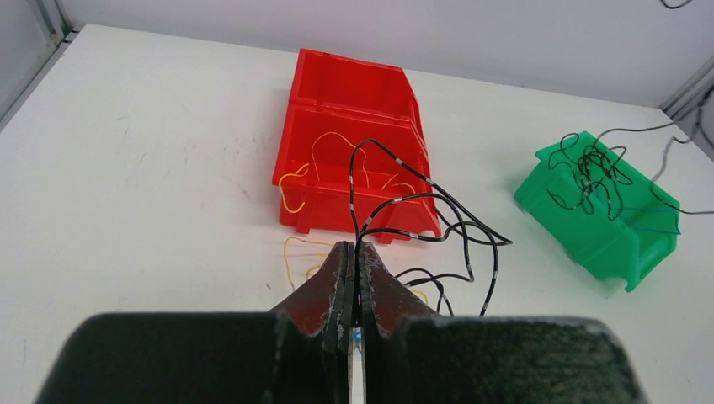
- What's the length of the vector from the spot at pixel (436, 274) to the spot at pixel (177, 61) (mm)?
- Roughly 477mm in a straight line.
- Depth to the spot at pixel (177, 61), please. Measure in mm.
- That's 534mm.
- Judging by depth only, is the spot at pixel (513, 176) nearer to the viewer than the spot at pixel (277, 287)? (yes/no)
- no
